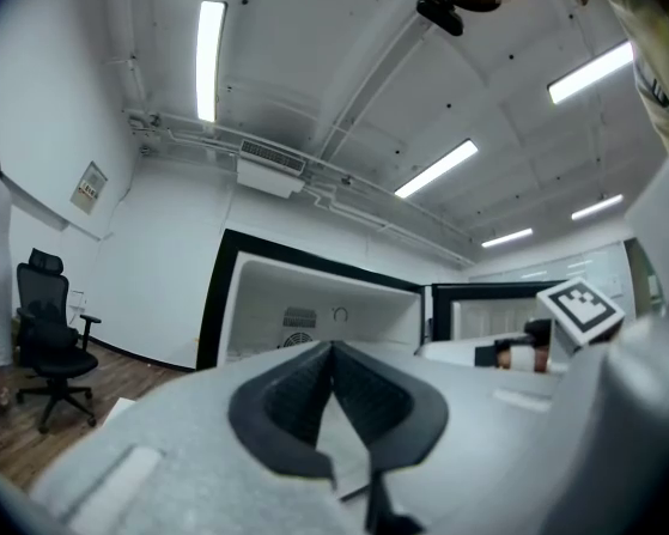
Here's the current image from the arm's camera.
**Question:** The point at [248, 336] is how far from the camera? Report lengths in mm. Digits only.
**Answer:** 346

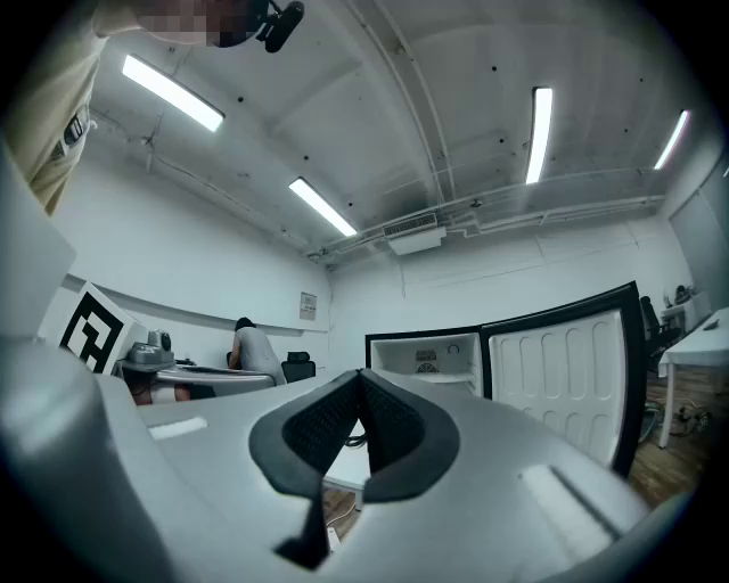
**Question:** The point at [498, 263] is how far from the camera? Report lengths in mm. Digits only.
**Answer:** 2408

